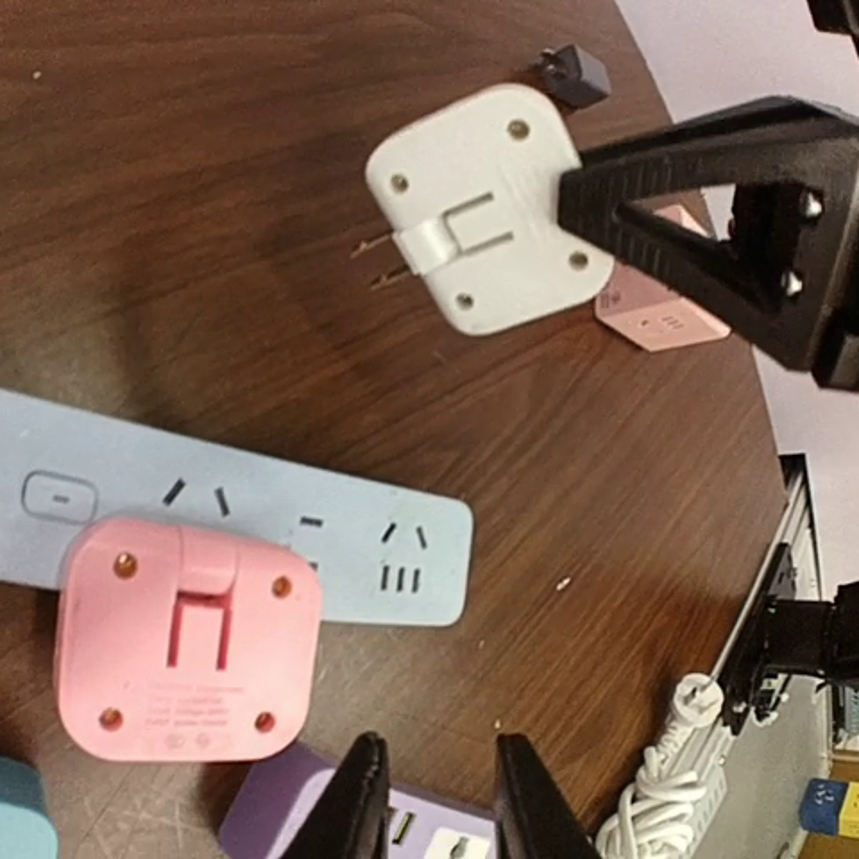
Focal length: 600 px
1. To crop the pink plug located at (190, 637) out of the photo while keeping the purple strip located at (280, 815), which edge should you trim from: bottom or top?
top
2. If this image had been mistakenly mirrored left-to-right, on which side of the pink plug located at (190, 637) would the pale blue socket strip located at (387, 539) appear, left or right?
left
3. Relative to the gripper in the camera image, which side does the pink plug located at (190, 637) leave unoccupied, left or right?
right
